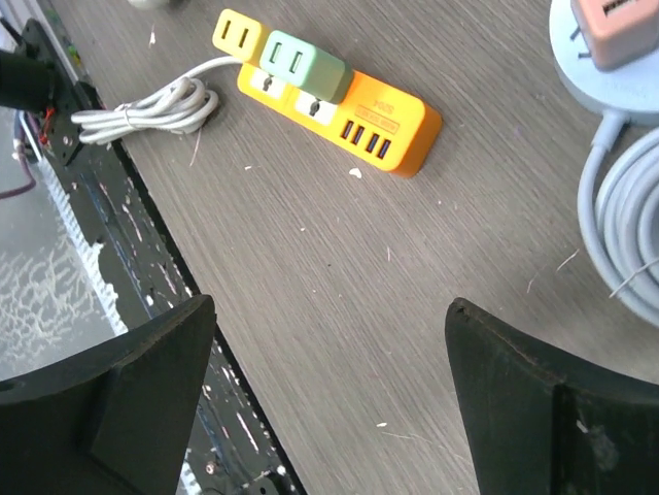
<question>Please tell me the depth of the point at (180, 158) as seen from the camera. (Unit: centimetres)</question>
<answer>43.2 cm</answer>
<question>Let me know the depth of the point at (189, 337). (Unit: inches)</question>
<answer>5.0 in</answer>
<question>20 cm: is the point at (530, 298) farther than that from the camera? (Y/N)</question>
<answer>Y</answer>
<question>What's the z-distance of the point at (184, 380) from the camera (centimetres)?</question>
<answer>12.2 cm</answer>
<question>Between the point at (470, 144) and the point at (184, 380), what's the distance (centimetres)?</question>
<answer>23.2 cm</answer>
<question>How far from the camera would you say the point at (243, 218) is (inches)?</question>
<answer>15.3 in</answer>
